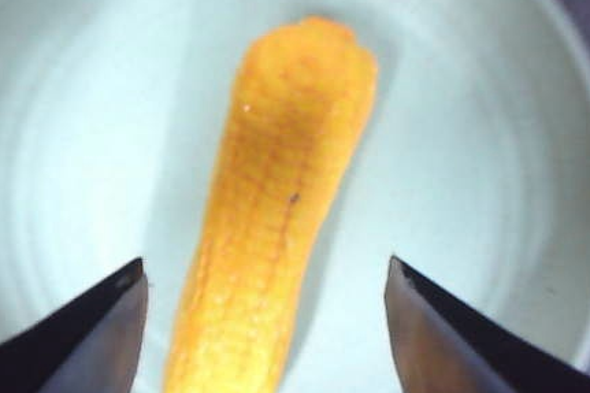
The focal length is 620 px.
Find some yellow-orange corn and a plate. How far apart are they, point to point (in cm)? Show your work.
Yellow-orange corn: pixel (301, 100), depth ~ 16.2 cm
Plate: pixel (70, 132), depth ~ 19.8 cm
Gap across the image ~ 7.2 cm
Depth gap = 19.8 - 16.2 = 3.6 cm
Distance = sqrt(gap across the image**2 + depth gap**2) = sqrt(7.2**2 + 3.6**2) = 8.0 cm
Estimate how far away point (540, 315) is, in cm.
18.9
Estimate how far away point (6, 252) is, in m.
0.195
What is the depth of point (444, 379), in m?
0.101
